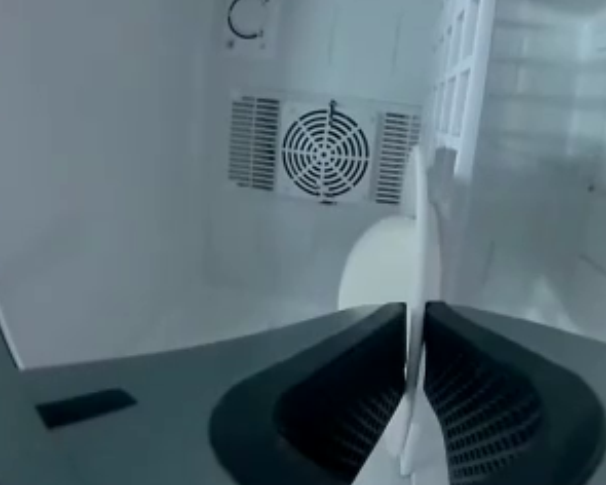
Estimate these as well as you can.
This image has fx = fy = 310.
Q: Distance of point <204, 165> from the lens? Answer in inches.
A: 12.6 inches
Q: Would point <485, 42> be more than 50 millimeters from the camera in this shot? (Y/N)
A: Y
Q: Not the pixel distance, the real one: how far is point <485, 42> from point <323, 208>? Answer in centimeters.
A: 23.0 centimeters
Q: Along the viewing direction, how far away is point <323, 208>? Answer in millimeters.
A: 306 millimeters
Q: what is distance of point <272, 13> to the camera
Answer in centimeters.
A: 24.4 centimeters
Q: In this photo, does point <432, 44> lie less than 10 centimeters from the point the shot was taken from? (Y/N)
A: N
